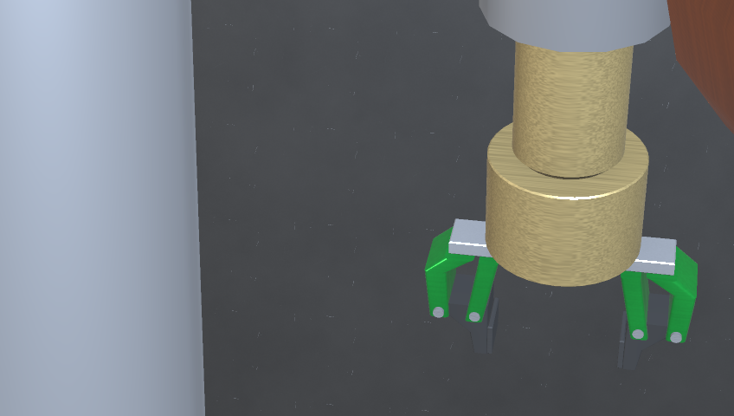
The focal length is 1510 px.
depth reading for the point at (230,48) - 89 cm.
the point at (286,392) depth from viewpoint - 96 cm.
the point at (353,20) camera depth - 88 cm.
